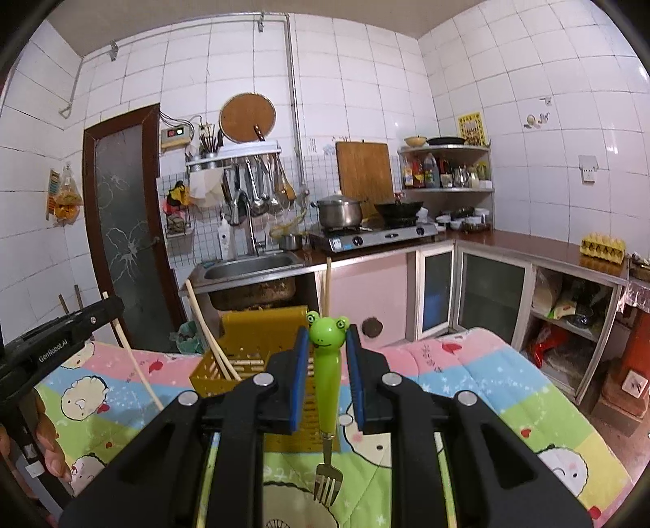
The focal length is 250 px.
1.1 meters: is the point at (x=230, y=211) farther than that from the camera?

yep

